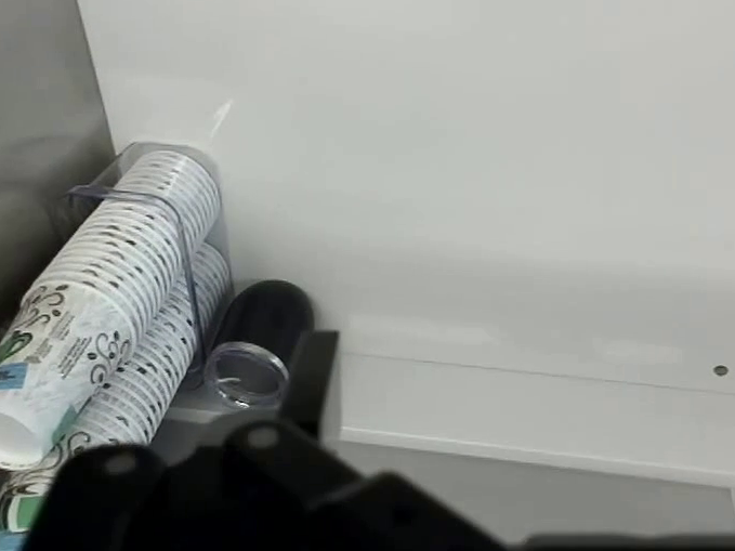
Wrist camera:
Point x=587, y=477 — depth?
A. 17.6 centimeters
B. 8.6 centimeters
C. 35.8 centimeters
D. 72.9 centimeters
-> D
I'd like the distance from the camera to point x=696, y=138.
A. 35.9 centimeters
B. 62.8 centimeters
-> B
Looking at this photo, is point x=63, y=287 or point x=82, y=118 farther from where the picture was taken?
A. point x=82, y=118
B. point x=63, y=287
-> A
If you stretched a string from point x=63, y=287 straight to point x=587, y=477, how long would it be?
A. 114.7 centimeters
B. 48.2 centimeters
C. 31.2 centimeters
D. 74.3 centimeters
-> B
